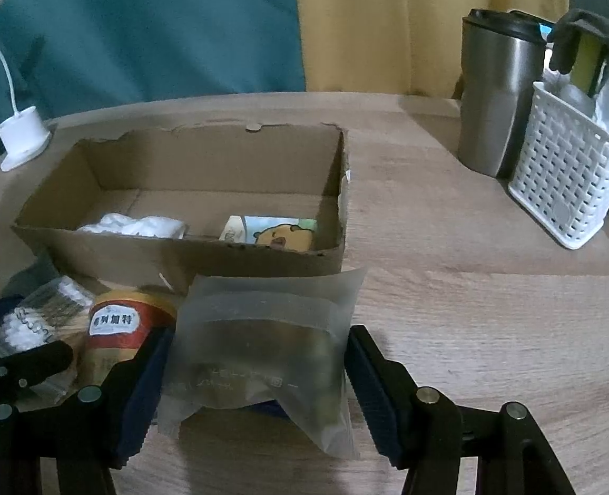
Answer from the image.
Prompt: Estimate how far the surface at (355,100) lies from the surface at (406,283) in the physical scene. Report lengths in cm. Roughly is fine. Answer in a sentence.
Response: I get 33 cm.

Prompt: Tell me the distance from the viewpoint to the surface at (517,330). Report lengths in cm. Roughly is fine. Answer in a sentence.
Response: It's about 18 cm away.

Prompt: Give the depth of the surface at (234,287) relative to the camera. Report lengths in cm. Roughly is fine. Answer in a sentence.
Response: The camera is 11 cm from the surface at (234,287).

Prompt: Who is nearer to the camera, the surface at (355,100) or the surface at (466,80)? Tell me briefly.
Response: The surface at (466,80).

Prompt: Which is the more distant of the surface at (406,283) and the surface at (414,226)? Answer in a sentence.
Response: The surface at (414,226) is the farther one.

Prompt: what depth is the surface at (169,235) at
Report lengths in cm. Roughly is fine. Tell me briefly.
Response: Around 21 cm.

